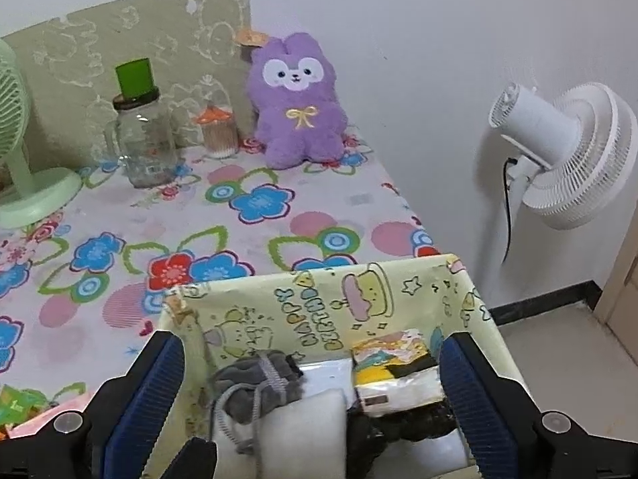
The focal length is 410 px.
Question: From the camera's view, which side of the purple plush bunny should you push, left or right, to slide it away from the white floor fan?
Answer: right

Question: If this photo were flipped top-to-bottom, would the white floor fan be to the right or left of the purple plush bunny?
Answer: right

